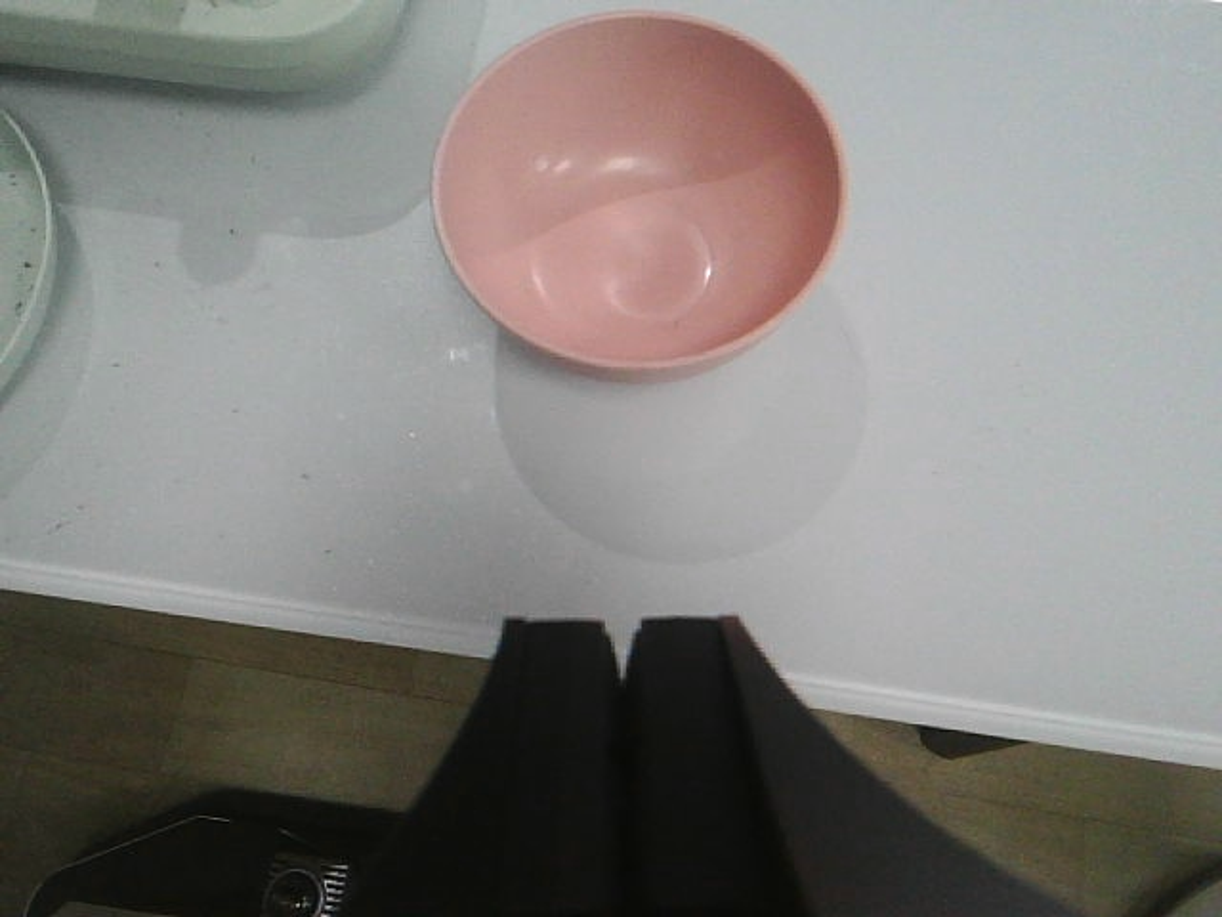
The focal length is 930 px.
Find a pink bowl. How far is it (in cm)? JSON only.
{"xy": [638, 172], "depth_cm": 36.3}
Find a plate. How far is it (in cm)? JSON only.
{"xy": [27, 230], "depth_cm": 36.0}
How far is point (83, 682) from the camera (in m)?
1.054
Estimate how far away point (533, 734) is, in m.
0.087
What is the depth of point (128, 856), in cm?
90.8
